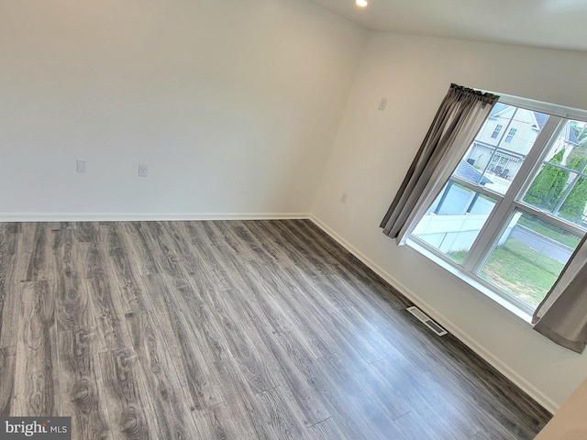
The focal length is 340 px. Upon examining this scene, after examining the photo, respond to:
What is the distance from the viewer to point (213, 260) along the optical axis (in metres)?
3.03

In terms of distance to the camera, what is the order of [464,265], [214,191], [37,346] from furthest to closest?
[214,191] → [464,265] → [37,346]

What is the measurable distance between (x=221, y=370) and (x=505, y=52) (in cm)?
299

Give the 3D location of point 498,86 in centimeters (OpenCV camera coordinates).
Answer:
(158, -103, 264)

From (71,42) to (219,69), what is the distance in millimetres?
1141

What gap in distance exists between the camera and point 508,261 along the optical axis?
2768mm

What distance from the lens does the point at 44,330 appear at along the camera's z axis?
1.95m

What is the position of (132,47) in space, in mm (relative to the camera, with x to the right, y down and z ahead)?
(-1297, -1393, 2754)

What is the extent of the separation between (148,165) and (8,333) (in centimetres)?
177

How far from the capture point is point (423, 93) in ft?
10.4

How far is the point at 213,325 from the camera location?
230 cm

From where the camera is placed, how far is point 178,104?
3.10 metres

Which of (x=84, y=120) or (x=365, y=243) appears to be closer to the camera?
(x=84, y=120)

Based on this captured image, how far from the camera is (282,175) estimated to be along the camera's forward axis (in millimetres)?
4004

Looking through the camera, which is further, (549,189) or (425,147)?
(425,147)

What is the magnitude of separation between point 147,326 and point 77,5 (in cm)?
236

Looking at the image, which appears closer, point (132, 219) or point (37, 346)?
point (37, 346)

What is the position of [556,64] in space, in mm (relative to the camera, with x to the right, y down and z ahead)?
(1773, -1049, 2307)

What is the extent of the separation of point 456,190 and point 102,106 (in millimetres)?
3145

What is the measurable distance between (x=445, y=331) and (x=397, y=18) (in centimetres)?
266

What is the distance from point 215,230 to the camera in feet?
11.7

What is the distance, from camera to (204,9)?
287 centimetres

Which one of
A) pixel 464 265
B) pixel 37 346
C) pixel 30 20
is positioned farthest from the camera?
pixel 464 265
